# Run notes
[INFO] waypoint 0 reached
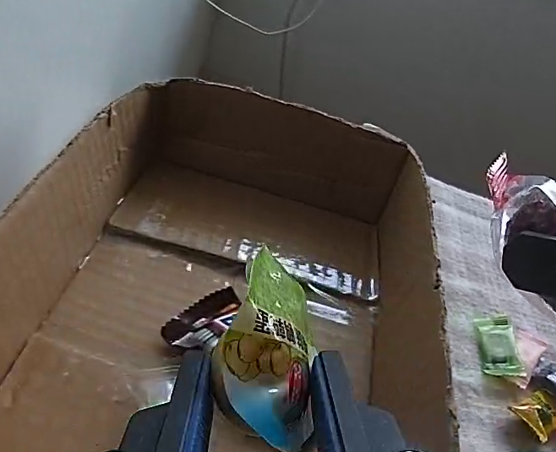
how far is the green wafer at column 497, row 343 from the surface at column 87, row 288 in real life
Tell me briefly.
Around 8.8 in, point to point.
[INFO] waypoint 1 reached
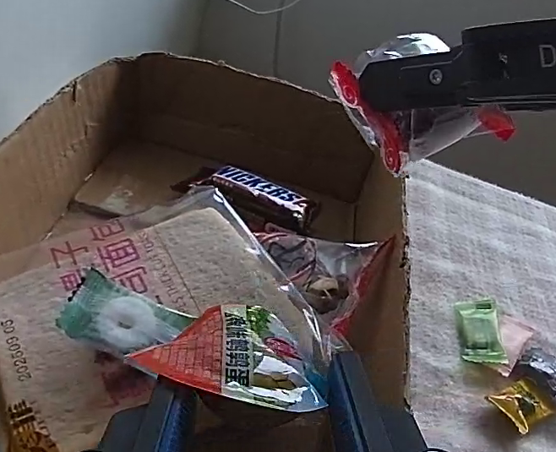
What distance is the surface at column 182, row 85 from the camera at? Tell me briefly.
Roughly 12.1 in from the viewpoint.
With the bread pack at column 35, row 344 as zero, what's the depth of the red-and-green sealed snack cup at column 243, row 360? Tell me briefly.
That's about -1.3 in.
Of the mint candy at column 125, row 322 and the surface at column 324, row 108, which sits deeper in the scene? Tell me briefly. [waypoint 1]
Probably the surface at column 324, row 108.
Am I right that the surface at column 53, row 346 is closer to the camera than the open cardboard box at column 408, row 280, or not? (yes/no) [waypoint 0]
yes
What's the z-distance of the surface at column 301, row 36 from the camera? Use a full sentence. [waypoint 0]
The camera is 29.3 in from the surface at column 301, row 36.
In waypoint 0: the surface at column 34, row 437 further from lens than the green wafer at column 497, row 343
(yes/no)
no
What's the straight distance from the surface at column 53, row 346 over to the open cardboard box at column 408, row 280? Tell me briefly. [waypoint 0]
About 6.6 in apart.
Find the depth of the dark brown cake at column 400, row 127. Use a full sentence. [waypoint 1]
The dark brown cake at column 400, row 127 sits about 7.1 in away.
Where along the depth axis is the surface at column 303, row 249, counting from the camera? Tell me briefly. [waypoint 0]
11.9 in from the camera.
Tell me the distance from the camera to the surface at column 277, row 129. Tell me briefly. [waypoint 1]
12.3 in, roughly.
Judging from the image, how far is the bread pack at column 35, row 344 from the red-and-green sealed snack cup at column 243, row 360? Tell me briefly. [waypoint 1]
Just about 3.0 in.
